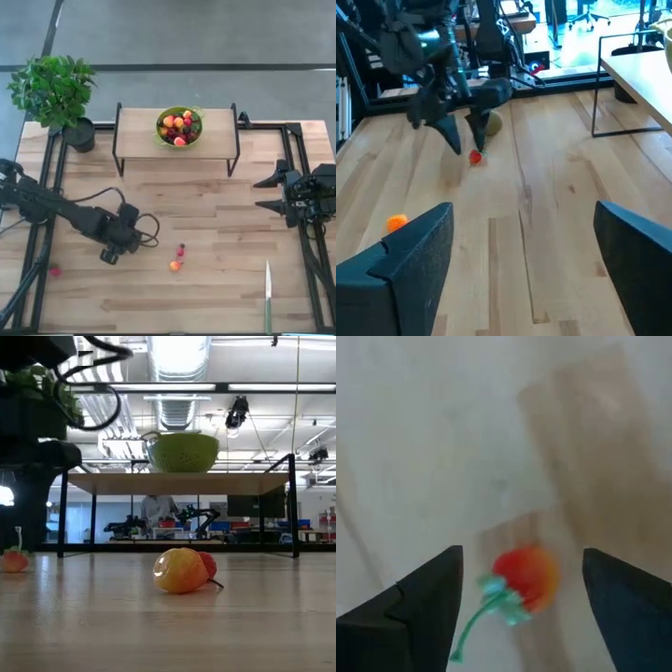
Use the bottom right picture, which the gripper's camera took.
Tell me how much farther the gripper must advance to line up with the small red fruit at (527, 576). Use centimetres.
0.8 centimeters
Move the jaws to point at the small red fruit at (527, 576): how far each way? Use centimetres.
0.2 centimeters to the right, 1.2 centimeters down
